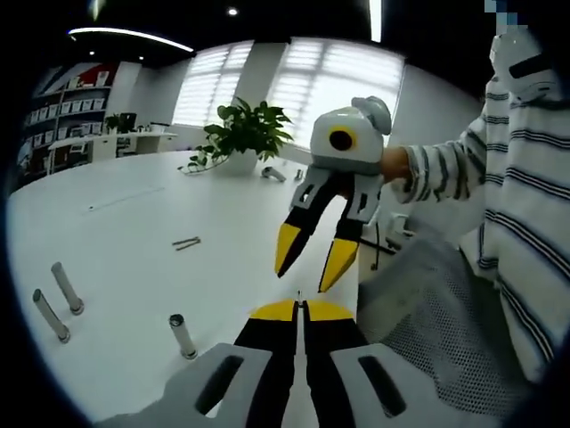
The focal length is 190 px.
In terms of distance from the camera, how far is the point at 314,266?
33.8 centimetres

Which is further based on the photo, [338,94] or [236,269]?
[338,94]

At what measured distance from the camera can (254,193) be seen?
635 millimetres

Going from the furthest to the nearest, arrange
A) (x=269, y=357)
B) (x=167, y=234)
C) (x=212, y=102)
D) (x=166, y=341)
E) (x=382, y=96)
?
(x=212, y=102) → (x=382, y=96) → (x=167, y=234) → (x=166, y=341) → (x=269, y=357)

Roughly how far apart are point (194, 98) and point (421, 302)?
13.434 ft

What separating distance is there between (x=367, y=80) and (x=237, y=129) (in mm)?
2154

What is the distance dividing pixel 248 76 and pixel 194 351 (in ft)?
10.554

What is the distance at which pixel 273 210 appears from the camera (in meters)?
0.533

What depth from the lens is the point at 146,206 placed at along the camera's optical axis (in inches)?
13.38

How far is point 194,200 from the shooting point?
1.472 ft

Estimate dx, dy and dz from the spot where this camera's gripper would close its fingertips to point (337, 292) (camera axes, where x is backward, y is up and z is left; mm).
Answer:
(-167, -63, -61)

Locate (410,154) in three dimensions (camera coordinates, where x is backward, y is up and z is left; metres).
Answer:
(-0.243, 0.097, -0.175)

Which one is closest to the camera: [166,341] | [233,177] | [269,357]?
[269,357]

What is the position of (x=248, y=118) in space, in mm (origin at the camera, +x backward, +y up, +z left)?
(-747, 448, 223)

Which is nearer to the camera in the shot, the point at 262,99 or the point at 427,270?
the point at 427,270

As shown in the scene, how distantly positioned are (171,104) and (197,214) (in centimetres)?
431.5

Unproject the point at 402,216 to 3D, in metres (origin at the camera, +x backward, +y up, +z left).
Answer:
(-1.628, 0.012, -1.015)

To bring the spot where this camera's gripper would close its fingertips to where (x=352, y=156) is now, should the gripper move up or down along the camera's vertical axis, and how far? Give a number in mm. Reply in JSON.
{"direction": "up", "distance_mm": 118}

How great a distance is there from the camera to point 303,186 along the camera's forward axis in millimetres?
200

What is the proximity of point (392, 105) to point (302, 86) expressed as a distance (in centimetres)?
122.4

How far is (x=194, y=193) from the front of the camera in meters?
0.482

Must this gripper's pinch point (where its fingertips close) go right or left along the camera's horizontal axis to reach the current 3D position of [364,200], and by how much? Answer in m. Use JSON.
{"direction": "right", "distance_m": 0.063}

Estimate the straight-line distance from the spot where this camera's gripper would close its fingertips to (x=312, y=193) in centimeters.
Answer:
11.3

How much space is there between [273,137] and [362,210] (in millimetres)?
786

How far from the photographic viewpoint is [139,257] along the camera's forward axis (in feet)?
0.685

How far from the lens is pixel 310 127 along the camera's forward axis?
2271 millimetres

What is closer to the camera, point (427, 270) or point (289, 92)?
point (427, 270)
